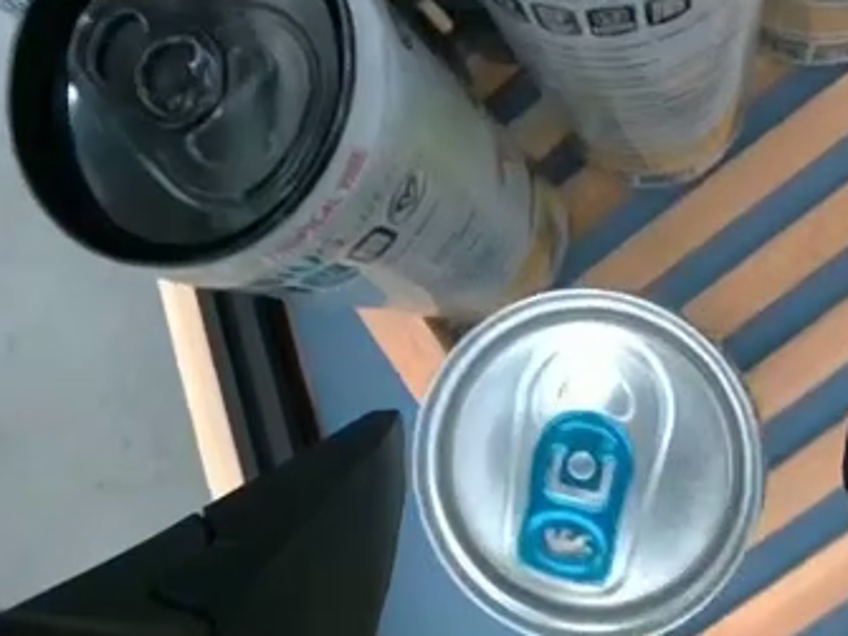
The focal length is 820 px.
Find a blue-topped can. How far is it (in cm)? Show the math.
Location: (588, 470)
Opposite edges: (431, 389), (745, 547)
Size in the image = sqrt((745 - 431)^2 + (547 - 389)^2) = 352 px
True size ≈ 5.4 cm
Distance from the camera = focal length * true size / size in the image = 820 * 5.4 / 352 = 12.6 cm
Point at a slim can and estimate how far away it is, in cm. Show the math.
Location: (256, 153)
Opposite edges: (142, 265), (407, 25)
Size in the image = sqrt((407 - 142)^2 + (265 - 25)^2) = 358 px
True size ≈ 5.4 cm
Distance from the camera = focal length * true size / size in the image = 820 * 5.4 / 358 = 12.4 cm
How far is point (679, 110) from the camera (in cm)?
18.1
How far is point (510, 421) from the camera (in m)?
0.128
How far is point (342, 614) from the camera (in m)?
0.084
